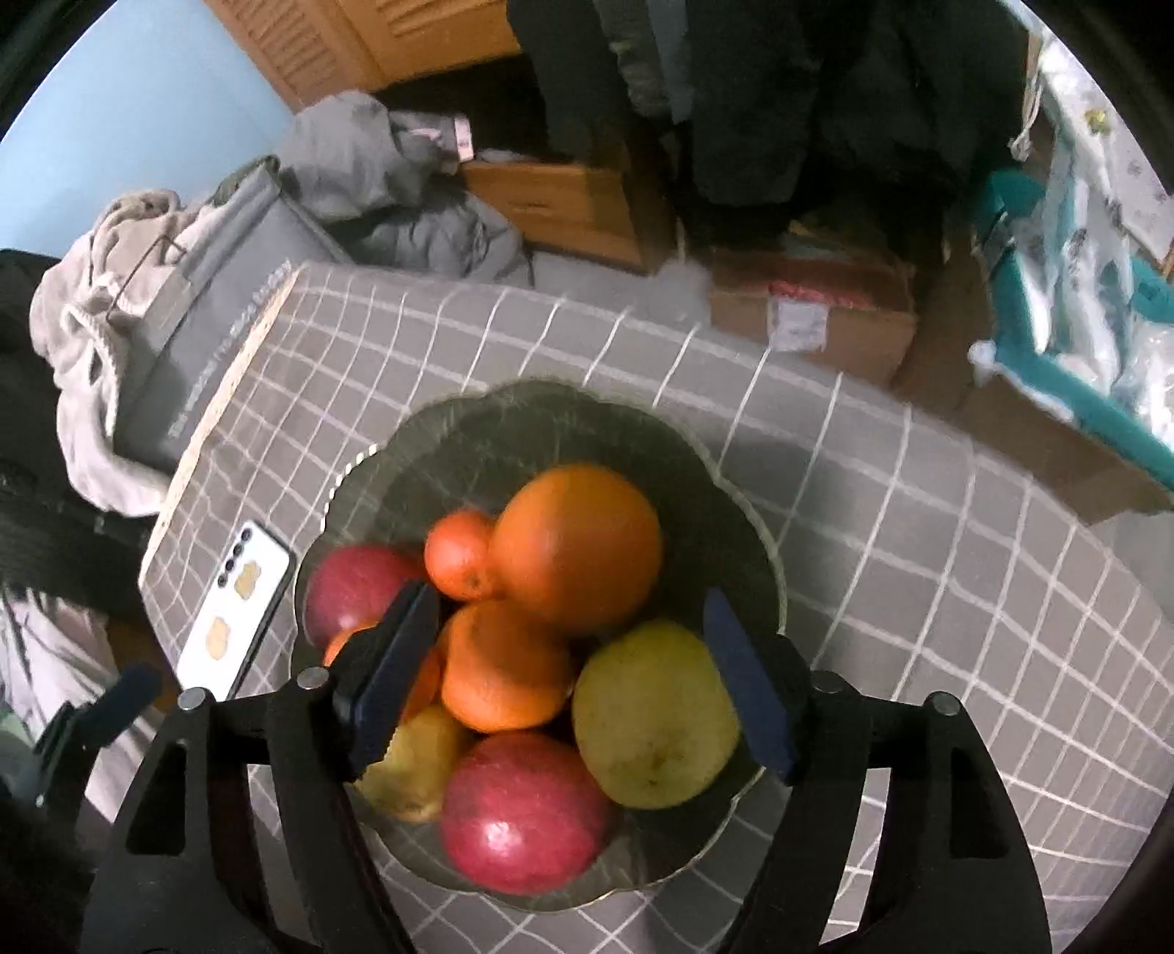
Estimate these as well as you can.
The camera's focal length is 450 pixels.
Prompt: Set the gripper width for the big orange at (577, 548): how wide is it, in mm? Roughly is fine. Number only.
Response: 65

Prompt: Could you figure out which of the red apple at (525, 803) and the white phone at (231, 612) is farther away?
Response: white phone

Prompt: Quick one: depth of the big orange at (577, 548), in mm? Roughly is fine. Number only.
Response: 159

